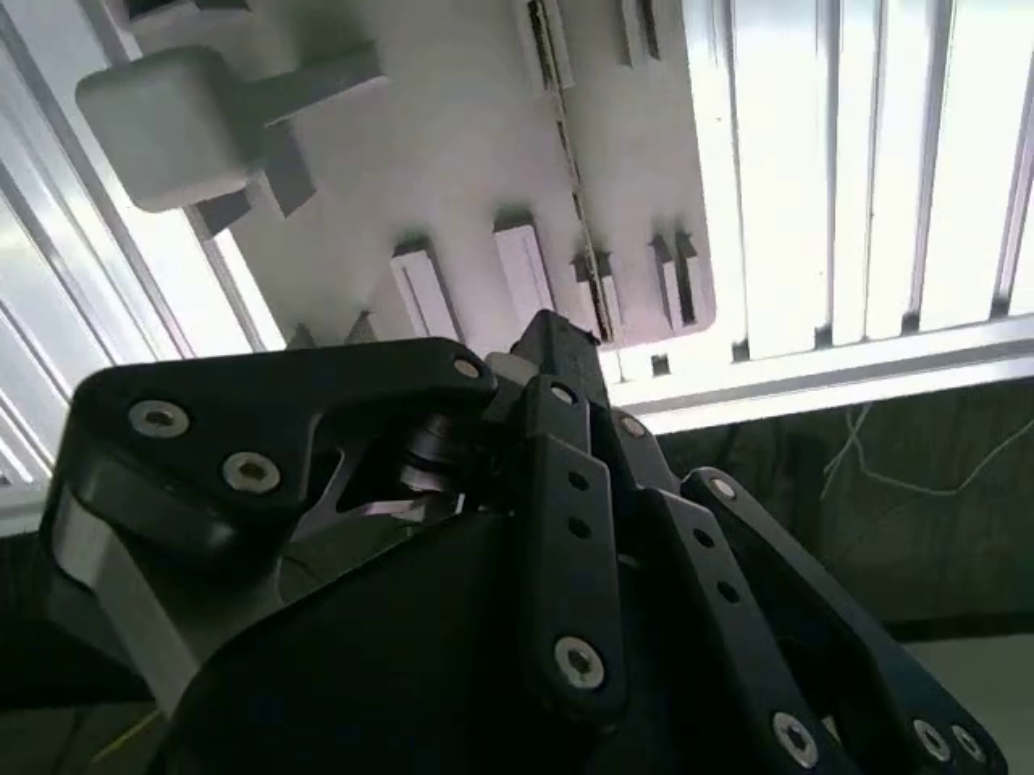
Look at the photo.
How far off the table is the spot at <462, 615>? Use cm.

22.9 cm

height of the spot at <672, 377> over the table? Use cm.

0.0 cm

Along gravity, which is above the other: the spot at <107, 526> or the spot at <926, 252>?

The spot at <107, 526>

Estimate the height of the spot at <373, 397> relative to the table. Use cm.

19.7 cm

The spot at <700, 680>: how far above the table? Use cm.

23.3 cm

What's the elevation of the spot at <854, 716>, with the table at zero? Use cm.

22.7 cm

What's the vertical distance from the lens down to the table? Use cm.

27.7 cm

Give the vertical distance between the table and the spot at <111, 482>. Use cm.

22.5 cm

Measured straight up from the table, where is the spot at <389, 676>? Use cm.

23.9 cm

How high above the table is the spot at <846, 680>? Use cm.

22.2 cm

